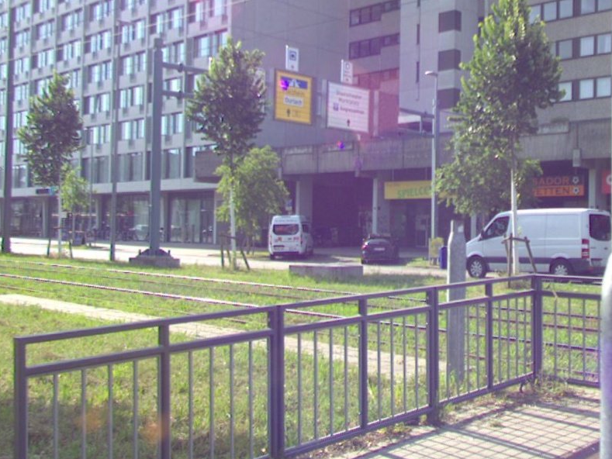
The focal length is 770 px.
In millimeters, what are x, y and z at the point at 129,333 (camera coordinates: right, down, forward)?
(-2242, 1304, 10391)

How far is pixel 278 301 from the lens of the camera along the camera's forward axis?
15109 millimetres

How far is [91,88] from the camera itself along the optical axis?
74835mm

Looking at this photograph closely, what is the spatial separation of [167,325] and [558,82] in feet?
36.1

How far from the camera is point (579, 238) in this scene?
75.5ft

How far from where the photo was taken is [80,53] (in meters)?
75.9

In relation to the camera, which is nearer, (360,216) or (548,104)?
(548,104)

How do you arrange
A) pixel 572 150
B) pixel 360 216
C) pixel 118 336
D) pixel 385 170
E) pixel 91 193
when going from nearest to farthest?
1. pixel 118 336
2. pixel 572 150
3. pixel 385 170
4. pixel 360 216
5. pixel 91 193

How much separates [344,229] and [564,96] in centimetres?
4786

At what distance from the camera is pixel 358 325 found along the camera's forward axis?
11.4m

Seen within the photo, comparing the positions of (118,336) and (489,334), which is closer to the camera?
(118,336)

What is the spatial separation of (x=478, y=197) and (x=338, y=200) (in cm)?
3222

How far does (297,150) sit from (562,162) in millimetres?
19461

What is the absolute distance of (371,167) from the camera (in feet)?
149

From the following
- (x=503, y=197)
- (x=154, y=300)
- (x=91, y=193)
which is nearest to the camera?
(x=154, y=300)

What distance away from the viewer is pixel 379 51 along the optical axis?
206ft

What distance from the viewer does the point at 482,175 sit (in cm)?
3329

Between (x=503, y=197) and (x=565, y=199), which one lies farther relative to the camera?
(x=565, y=199)

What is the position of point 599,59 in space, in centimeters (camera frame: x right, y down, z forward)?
(1907, -1079, 4827)

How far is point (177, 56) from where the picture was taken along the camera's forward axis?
64.3m

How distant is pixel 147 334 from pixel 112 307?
424cm

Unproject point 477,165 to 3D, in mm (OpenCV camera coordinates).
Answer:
(7308, -2634, 32217)

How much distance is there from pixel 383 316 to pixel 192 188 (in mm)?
49846
